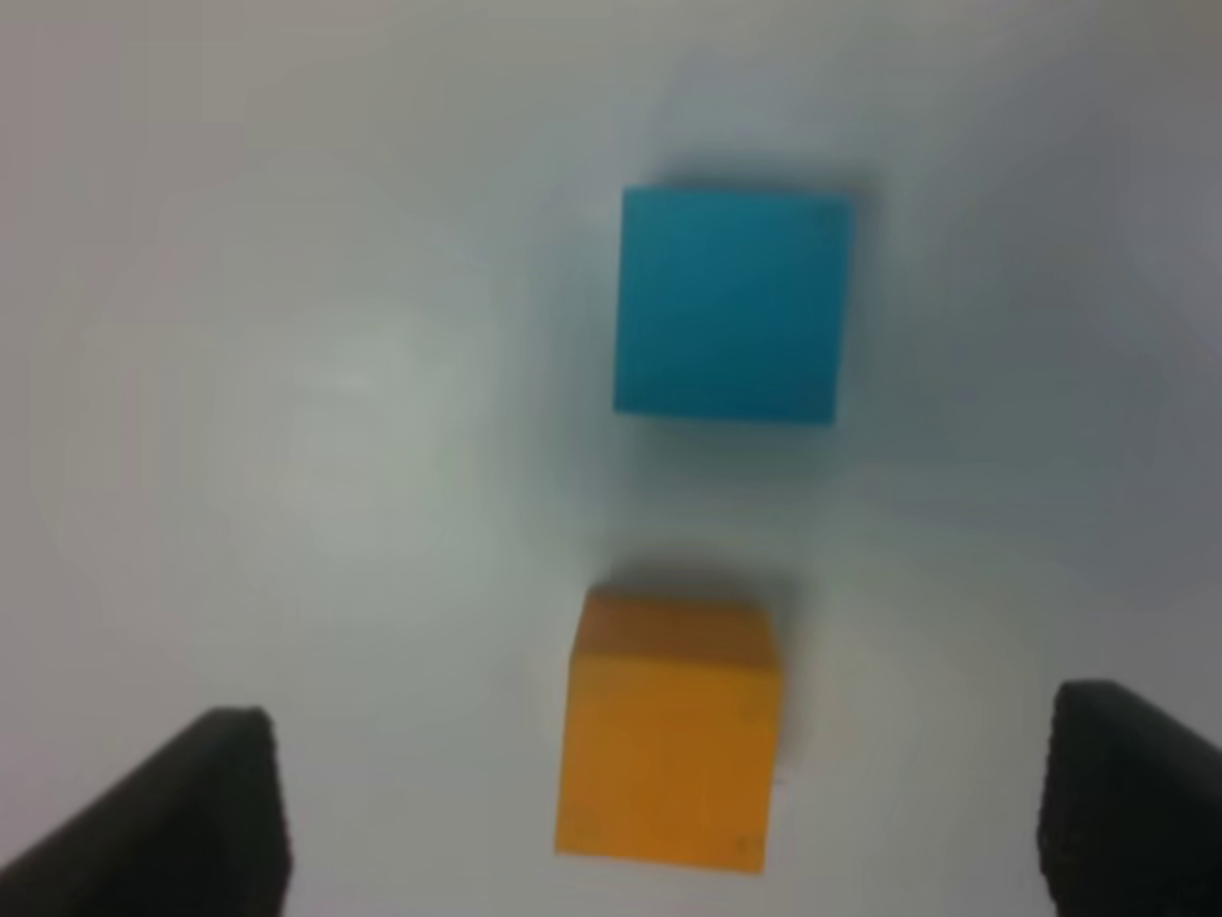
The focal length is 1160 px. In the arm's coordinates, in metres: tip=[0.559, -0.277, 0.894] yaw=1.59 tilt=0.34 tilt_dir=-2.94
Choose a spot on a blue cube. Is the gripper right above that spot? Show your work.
Blue cube: at (730, 300)
Spot straight below the gripper: (644, 572)
Offset right in the picture ≈ 0.014 m
Offset up in the picture ≈ 0.052 m
Picture right, in the arm's axes = (cos(yaw), sin(yaw)) = (cos(1.59), sin(1.59)) = (-0.019, 1.000)
Picture up, in the arm's axes = (-sin(yaw), cos(yaw)) = (-1.000, -0.019)
Move = offset right × picture right + offset up × picture up = 0.014 × (-0.019, 1.000) + 0.052 × (-1.000, -0.019) = (-0.052, 0.013) m
New position = tip + move = (0.559, -0.277) + (-0.052, 0.013) = (0.507, -0.264) m
Distance to move = √((-0.052)² + 0.013²) = 0.054 m
Lined up (within 0.02 m)? 0.054 ≥ 0.02, so no
